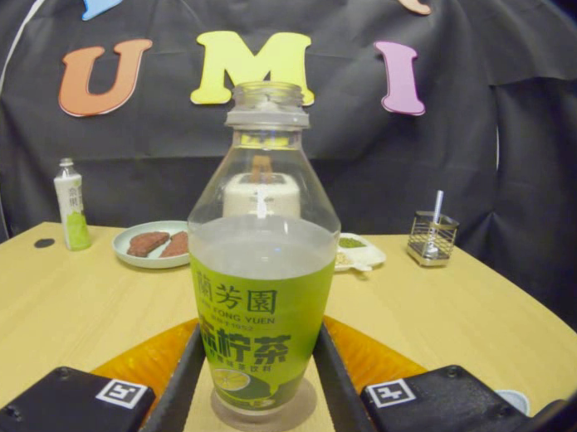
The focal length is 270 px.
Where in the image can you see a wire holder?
(432, 235)

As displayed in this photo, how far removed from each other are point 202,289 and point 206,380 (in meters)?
0.188

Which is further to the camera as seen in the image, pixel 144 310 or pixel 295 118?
pixel 144 310

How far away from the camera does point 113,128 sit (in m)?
0.604

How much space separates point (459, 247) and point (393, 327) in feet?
2.690

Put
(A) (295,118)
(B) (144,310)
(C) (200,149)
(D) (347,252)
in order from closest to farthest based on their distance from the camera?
1. (A) (295,118)
2. (B) (144,310)
3. (D) (347,252)
4. (C) (200,149)

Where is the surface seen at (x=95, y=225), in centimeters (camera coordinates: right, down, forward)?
(-56.5, 3.4, 63.7)

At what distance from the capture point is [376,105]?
2.391 feet

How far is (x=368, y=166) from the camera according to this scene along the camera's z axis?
2.541ft

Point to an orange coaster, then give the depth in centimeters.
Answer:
(139,360), 8.5 centimeters

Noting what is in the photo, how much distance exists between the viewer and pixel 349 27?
64.8 centimetres

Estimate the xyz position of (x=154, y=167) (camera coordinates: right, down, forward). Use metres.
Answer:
(-0.369, -0.155, 0.664)

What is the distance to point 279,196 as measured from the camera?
0.315 feet

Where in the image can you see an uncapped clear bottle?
(261, 302)

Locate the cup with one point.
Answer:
(514, 401)

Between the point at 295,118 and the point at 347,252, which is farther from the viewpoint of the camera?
the point at 347,252

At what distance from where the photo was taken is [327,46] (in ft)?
2.170

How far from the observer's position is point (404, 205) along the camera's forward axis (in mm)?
829

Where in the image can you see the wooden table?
(14, 310)

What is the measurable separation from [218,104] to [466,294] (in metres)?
0.780

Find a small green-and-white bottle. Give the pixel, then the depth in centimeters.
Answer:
[72, 205], 41.5 centimeters

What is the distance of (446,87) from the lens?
2.436ft

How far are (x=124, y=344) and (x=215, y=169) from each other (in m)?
0.567
